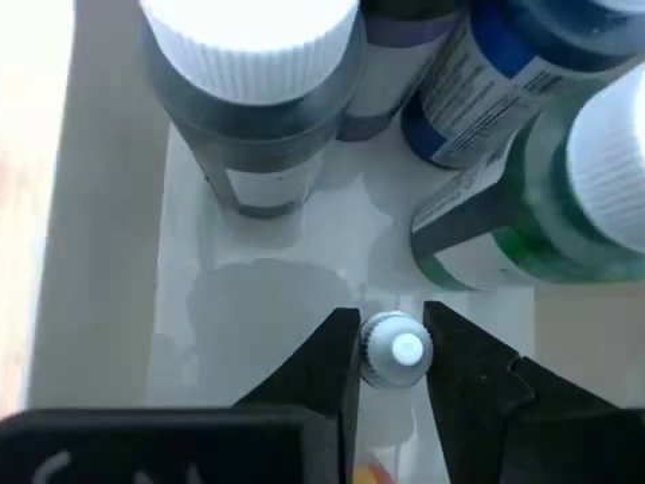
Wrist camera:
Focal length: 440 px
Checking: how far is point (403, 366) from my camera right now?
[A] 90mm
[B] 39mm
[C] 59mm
[A] 90mm
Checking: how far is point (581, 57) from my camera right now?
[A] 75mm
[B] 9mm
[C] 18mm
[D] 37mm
[A] 75mm
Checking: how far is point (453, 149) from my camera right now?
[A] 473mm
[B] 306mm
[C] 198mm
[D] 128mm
[D] 128mm
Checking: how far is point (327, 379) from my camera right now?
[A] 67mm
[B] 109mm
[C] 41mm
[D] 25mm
[A] 67mm
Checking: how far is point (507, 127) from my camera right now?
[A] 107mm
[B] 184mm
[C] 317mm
[A] 107mm
